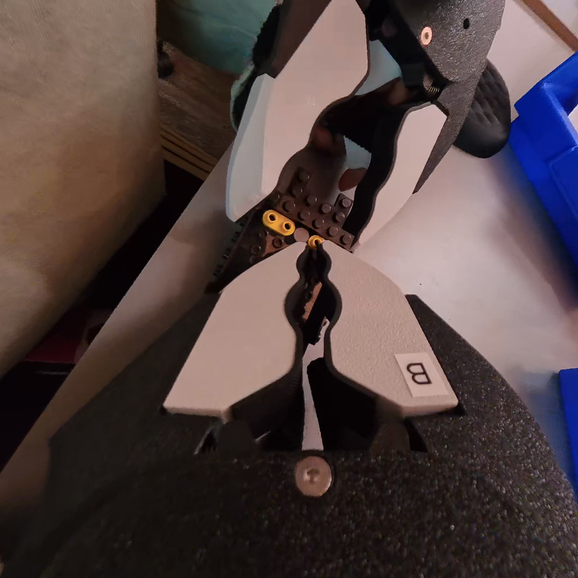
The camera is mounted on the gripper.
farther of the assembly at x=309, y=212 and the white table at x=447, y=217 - The white table.
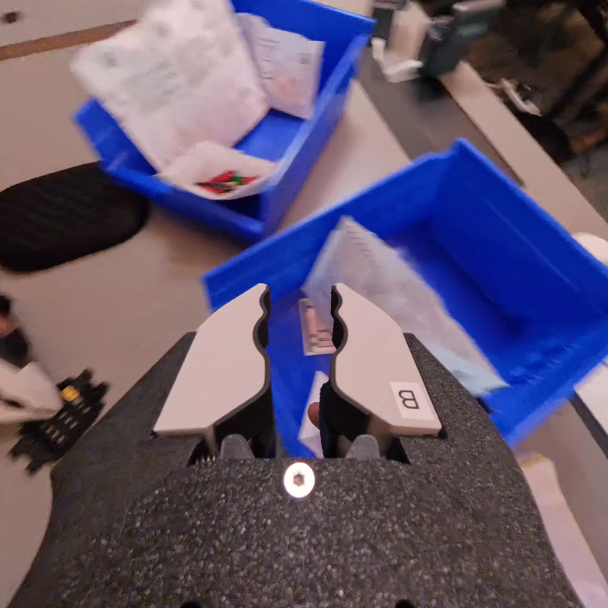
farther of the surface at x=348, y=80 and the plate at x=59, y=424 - The surface at x=348, y=80.
